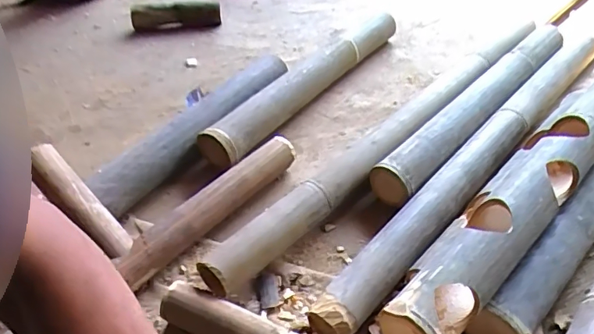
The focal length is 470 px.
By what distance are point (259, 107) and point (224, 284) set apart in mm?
367

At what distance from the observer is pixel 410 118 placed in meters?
0.806

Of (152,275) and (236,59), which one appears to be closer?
(152,275)

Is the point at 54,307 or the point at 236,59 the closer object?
the point at 54,307

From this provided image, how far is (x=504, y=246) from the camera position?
50.7cm

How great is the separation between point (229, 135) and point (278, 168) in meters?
0.099

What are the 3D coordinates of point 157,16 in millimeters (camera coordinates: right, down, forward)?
(-352, -379, 1191)

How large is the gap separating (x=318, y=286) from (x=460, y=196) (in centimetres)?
23.7

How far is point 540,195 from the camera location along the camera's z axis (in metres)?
0.554

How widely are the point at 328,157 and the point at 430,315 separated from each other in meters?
0.412

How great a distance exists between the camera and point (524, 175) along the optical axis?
57.5cm

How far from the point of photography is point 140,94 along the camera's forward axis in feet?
3.447

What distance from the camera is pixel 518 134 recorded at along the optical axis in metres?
0.774

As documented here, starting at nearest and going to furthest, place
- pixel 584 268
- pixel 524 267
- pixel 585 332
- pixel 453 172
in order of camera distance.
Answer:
1. pixel 585 332
2. pixel 524 267
3. pixel 584 268
4. pixel 453 172

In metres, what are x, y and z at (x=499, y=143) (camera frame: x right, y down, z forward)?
(0.321, -0.038, 0.754)

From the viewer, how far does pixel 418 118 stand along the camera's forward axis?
810 millimetres

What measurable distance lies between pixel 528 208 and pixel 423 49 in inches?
26.11

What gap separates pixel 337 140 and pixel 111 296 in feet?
1.920

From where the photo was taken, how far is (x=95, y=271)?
0.332 m

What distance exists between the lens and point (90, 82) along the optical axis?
105.1 centimetres

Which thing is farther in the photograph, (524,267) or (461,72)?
(461,72)

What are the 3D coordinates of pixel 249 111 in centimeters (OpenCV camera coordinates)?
(-8.3, -9.6, 83.0)

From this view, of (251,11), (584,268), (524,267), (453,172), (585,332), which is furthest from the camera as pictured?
(251,11)
